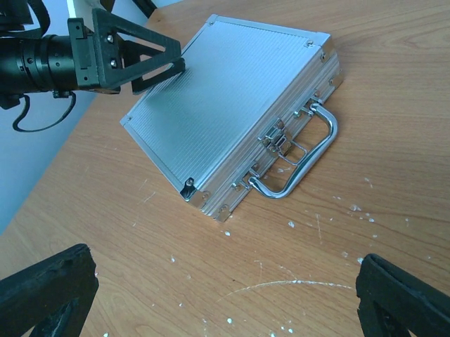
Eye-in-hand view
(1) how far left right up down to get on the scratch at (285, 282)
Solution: 4.8 cm right; 12.1 cm down
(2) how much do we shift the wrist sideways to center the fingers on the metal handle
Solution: 7.8 cm right
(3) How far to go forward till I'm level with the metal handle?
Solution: 16.8 cm
